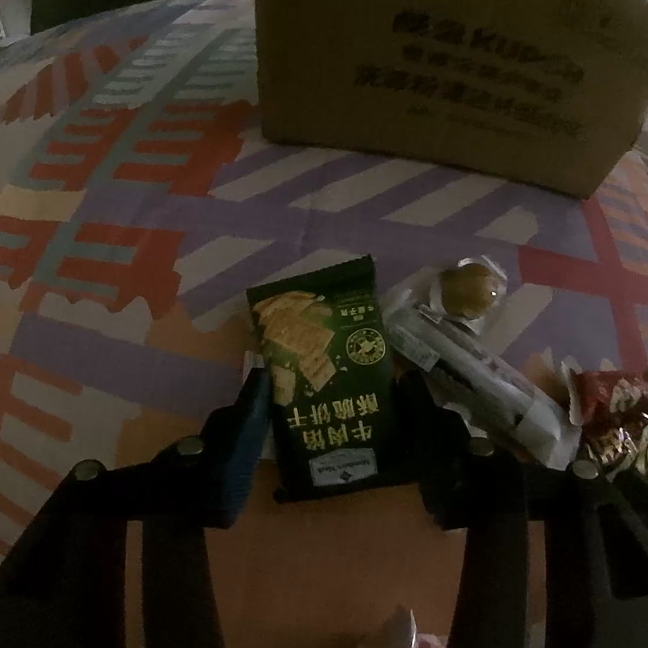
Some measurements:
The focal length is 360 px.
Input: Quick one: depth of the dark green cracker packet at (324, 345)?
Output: 12.4 centimeters
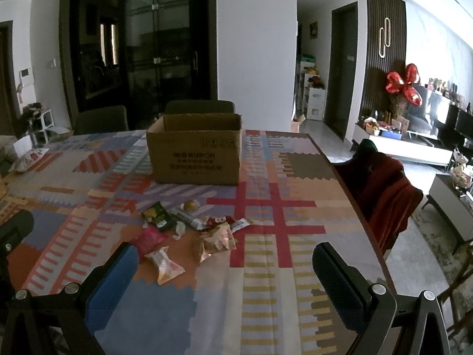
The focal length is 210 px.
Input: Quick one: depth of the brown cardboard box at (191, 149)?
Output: 49.6 centimeters
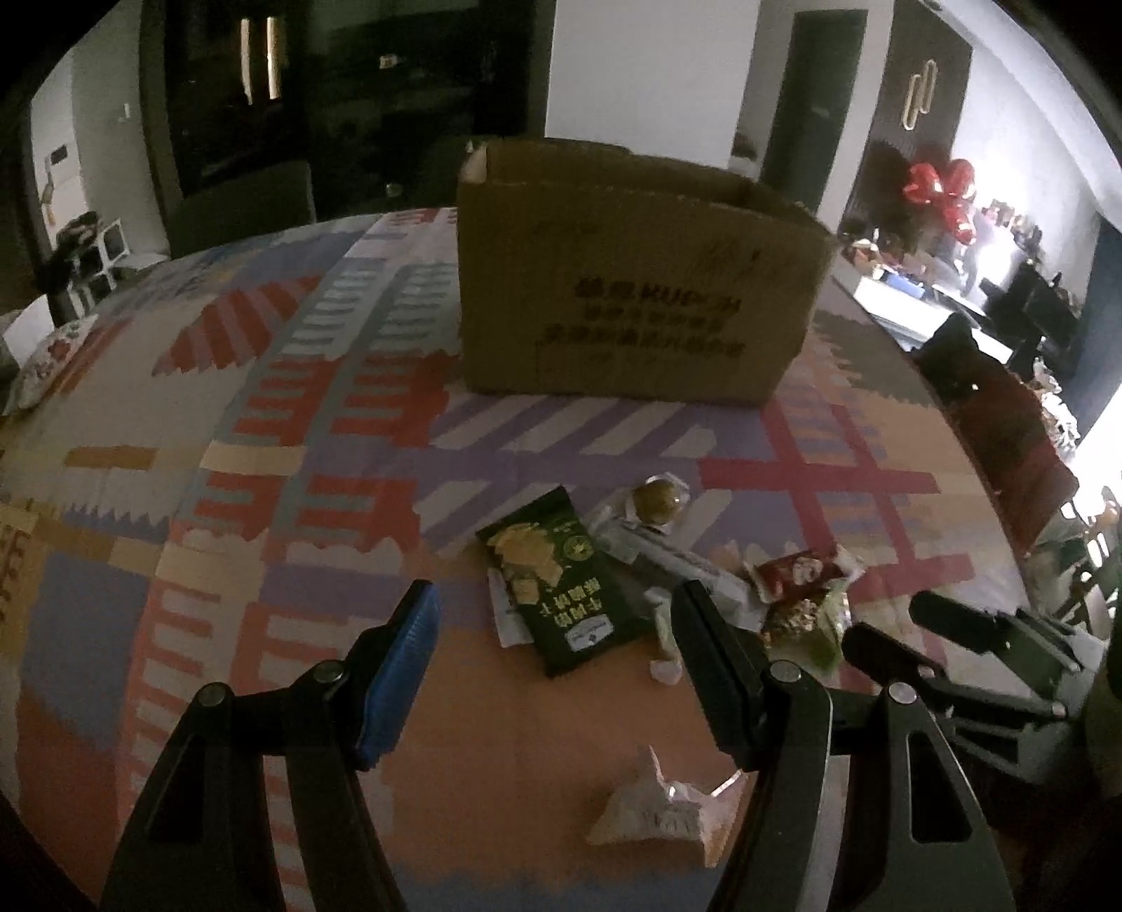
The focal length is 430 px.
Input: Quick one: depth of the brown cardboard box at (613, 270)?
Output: 21.8 centimeters
